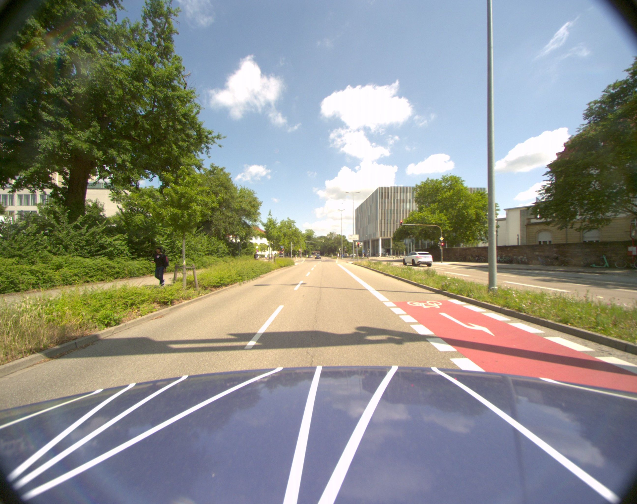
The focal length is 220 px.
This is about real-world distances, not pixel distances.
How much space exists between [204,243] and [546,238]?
164 feet

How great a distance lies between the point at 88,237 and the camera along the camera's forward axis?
1102 cm

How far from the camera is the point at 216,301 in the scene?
8237 mm

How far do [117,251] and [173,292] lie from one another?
8.45 metres

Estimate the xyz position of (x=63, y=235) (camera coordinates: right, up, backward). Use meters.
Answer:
(-11.71, 0.87, -10.23)

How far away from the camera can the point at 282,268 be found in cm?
2410

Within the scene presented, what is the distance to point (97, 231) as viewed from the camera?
441 inches

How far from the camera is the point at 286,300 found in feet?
26.3

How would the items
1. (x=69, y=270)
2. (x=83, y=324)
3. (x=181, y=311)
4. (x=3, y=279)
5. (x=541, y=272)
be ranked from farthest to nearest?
(x=541, y=272) > (x=69, y=270) > (x=3, y=279) > (x=181, y=311) > (x=83, y=324)

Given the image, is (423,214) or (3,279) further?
(423,214)

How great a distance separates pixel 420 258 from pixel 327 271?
10.8 metres

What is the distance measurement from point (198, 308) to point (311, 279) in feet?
25.5

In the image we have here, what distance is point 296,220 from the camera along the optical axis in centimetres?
7003

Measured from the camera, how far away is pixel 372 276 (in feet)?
49.0

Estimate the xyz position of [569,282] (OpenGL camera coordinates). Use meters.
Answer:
(14.24, -1.60, -12.76)

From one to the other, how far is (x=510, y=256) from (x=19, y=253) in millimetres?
40014

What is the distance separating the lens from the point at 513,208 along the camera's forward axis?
191 ft

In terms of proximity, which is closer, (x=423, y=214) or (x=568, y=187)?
(x=568, y=187)

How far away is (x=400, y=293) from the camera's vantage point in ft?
28.8

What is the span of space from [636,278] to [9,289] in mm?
31649

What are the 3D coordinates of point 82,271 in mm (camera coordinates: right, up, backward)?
(-10702, -753, -10077)

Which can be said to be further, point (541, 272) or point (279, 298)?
point (541, 272)

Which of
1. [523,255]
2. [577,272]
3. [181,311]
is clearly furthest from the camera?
[523,255]
